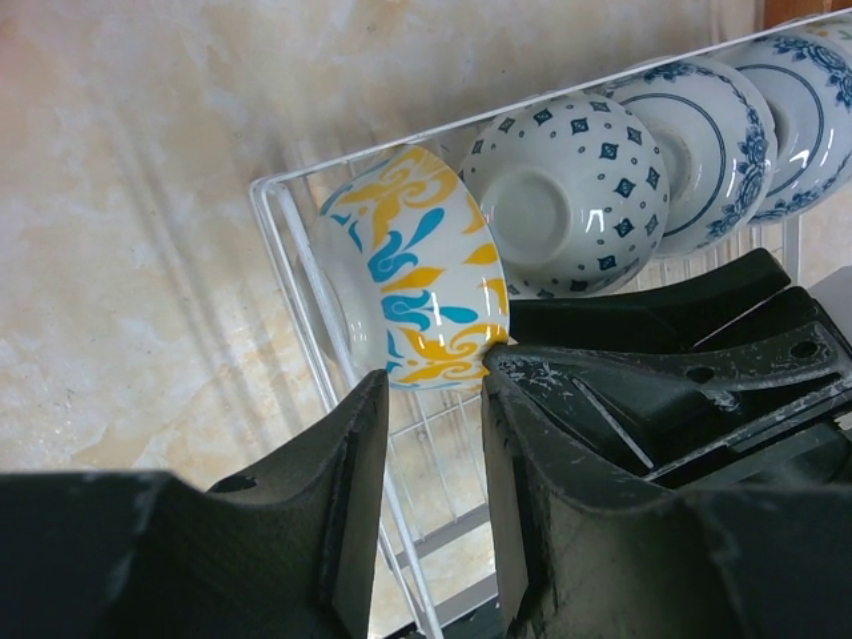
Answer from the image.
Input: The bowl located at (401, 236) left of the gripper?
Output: Yes
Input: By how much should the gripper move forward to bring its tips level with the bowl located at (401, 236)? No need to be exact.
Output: Something like 7 centimetres.
